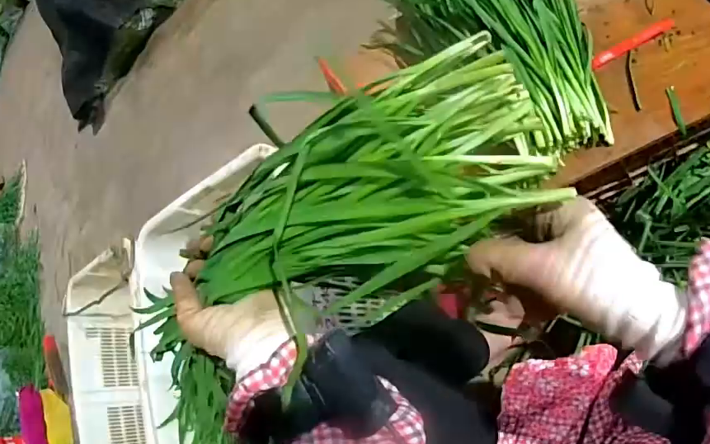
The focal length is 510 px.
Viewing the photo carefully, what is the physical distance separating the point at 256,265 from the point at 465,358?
1.283ft

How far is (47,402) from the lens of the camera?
6.008 ft

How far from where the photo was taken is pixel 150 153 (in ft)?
5.743

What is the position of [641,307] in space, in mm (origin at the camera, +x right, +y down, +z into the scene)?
(161, 45, 251)

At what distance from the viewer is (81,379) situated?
115.0 centimetres

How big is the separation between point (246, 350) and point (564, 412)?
1.041ft

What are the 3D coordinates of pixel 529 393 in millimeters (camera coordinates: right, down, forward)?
(179, 176, 483)

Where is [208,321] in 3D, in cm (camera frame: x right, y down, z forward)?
(-10.8, 7.1, 35.6)

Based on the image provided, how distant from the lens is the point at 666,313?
243 mm

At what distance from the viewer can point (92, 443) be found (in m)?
1.125

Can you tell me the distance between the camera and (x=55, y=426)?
1853 millimetres

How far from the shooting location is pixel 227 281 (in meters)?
0.364

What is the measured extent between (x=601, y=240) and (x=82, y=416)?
51.22 inches

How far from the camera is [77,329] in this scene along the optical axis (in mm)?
1189

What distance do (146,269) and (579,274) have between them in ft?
2.836

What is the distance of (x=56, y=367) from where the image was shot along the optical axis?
197.0 centimetres
